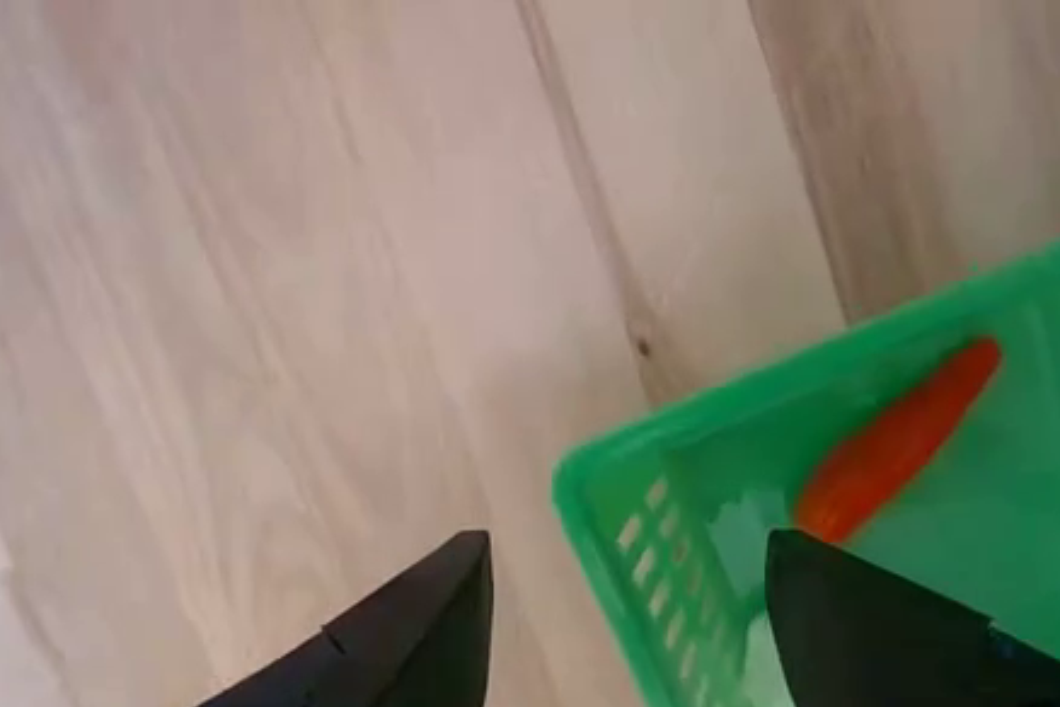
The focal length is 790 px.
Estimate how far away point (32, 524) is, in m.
0.219
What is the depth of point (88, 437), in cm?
21.1
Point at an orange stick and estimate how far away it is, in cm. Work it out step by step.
Position in the image: (896, 441)
Edge pixels: (879, 415), (924, 466)
Span in the image = sqrt((924 - 879)^2 + (466 - 415)^2) = 68 px
True span: about 1.5 cm
Depth = focal length * true span / span in the image = 790 * 1.5 / 68 = 17.4 cm
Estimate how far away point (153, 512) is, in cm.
21.3
